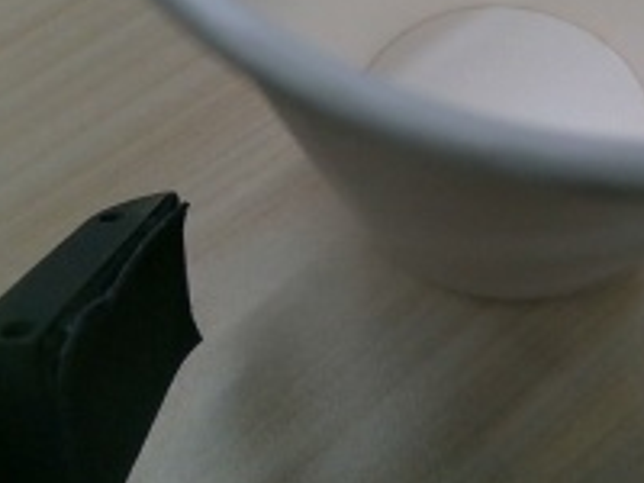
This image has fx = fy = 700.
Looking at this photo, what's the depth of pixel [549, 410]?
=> ~12.2 cm
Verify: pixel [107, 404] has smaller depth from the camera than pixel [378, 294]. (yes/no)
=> yes
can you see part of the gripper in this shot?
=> yes, a dark gripper finger is poking in at the lower left.
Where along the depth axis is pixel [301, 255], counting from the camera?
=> ~13.5 cm
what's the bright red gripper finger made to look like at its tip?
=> the gripper finger isn't bright red, it's black or very dark, and its tip has a pointed, curved edge.
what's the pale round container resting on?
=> it's sitting on a light surface with a wood-grain look.
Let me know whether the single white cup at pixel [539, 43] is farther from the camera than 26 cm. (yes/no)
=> no
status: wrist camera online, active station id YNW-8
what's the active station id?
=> the active station id is YNW-8.
